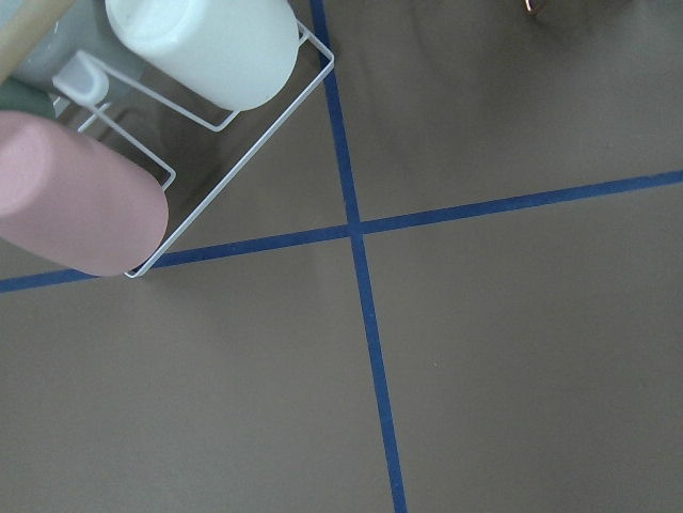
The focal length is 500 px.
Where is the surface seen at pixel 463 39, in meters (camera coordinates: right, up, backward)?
(0.089, 0.161, -0.363)

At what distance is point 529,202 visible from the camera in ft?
1.231

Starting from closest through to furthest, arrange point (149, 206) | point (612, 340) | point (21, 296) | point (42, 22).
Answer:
point (42, 22) < point (149, 206) < point (21, 296) < point (612, 340)

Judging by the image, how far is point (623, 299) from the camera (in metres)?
0.384

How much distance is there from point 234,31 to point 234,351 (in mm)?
225

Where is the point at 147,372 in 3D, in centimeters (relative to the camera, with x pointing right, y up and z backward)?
(-14.5, -8.4, -37.0)

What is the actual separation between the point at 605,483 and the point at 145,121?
0.449m

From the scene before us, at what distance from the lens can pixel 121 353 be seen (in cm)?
36.7

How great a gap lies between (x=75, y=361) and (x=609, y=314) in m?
0.406

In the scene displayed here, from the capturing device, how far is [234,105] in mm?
294

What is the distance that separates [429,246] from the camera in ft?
1.226

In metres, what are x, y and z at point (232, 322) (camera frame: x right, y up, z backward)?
(-0.082, -0.047, -0.370)

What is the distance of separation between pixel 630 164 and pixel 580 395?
18.3cm

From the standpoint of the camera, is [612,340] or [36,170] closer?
[36,170]

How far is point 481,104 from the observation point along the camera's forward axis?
36.7 centimetres

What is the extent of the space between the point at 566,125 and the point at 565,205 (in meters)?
0.060

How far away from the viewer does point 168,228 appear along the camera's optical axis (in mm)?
363

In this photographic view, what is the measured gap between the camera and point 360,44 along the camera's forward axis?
359mm

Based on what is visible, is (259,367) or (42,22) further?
(259,367)

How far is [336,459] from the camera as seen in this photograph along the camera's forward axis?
382mm

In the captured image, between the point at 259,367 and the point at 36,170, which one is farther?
the point at 259,367

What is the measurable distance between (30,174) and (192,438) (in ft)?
0.768

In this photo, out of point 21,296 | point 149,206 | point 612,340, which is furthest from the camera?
point 612,340
